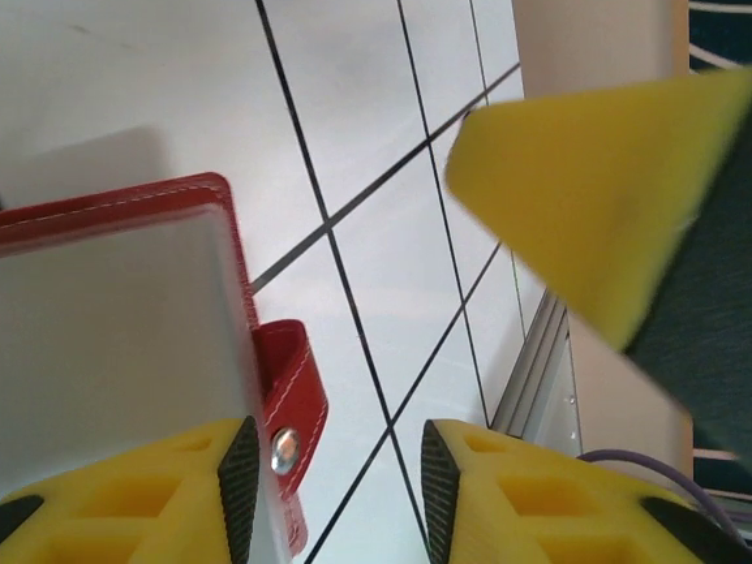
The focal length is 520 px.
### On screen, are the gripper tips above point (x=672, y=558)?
Yes

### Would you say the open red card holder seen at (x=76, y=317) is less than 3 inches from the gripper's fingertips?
Yes

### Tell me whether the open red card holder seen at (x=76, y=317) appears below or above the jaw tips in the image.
Above

